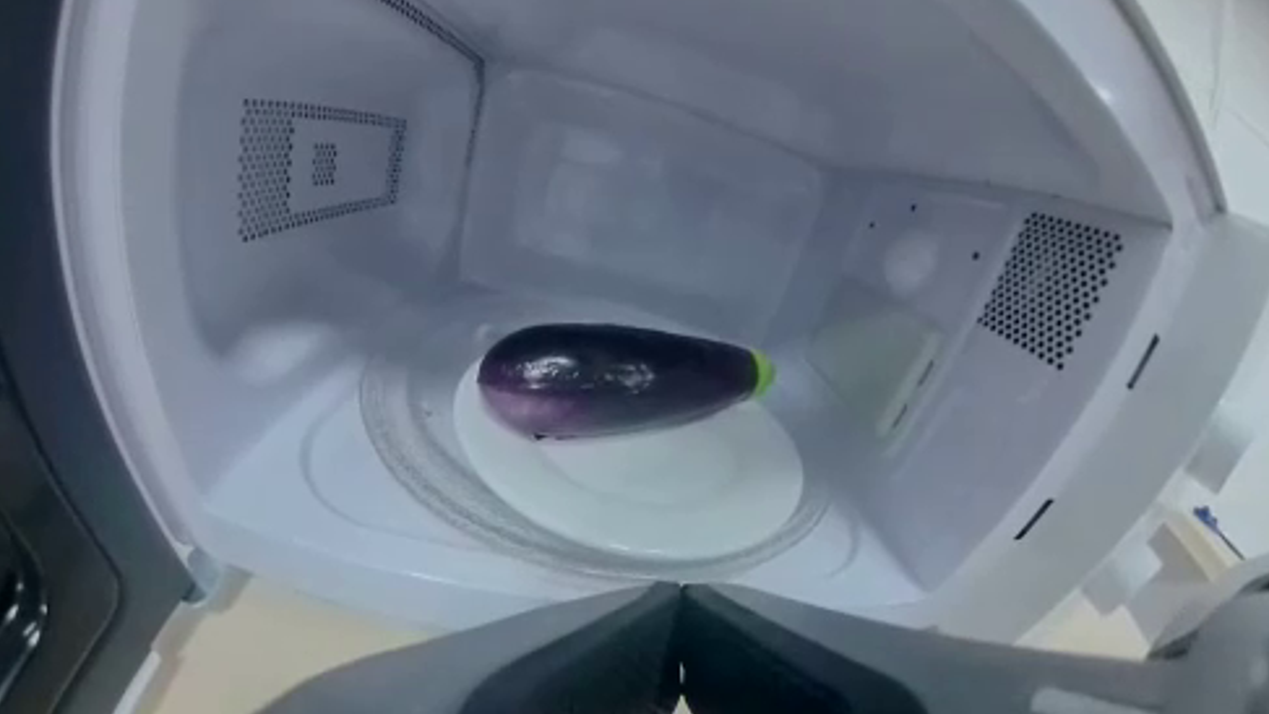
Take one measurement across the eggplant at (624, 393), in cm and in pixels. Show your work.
True span ≈ 4.4 cm
Edges: (624, 327), (624, 433)
Apparent span = 433 − 327 = 106 px
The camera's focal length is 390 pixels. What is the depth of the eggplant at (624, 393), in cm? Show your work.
Depth = focal length × true span ÷ apparent span = 390 × 4.4 ÷ 106 = 16.2 cm
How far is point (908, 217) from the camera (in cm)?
20.5
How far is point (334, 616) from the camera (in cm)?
11.1
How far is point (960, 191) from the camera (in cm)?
16.8
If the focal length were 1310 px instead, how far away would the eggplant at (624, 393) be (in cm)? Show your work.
Depth = focal length × true span ÷ apparent span = 1310 × 4.4 ÷ 106 = 54.4 cm
